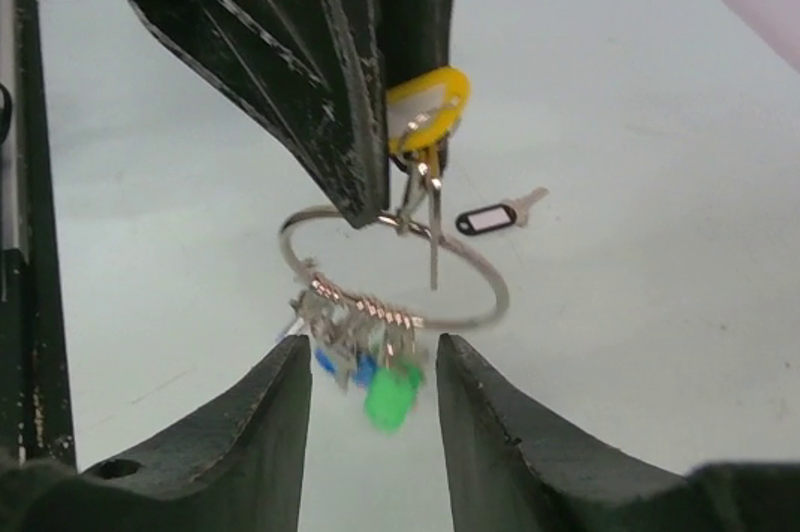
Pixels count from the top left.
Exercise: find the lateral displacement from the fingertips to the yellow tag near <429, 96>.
right: 0.013 meters
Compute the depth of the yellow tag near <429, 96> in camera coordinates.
0.151 meters
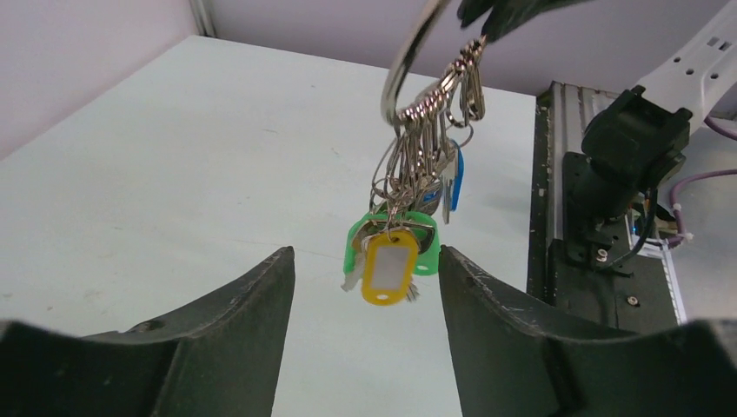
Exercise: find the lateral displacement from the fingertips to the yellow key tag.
right: 0.011 meters
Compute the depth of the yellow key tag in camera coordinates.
0.167 meters
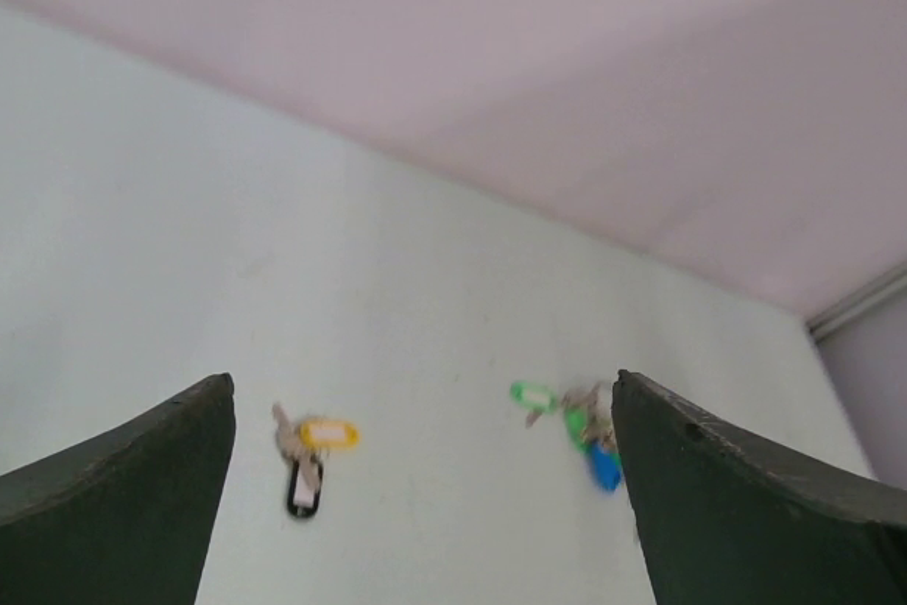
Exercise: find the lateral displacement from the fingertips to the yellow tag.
left: 0.080 meters
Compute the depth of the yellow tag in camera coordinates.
0.483 meters
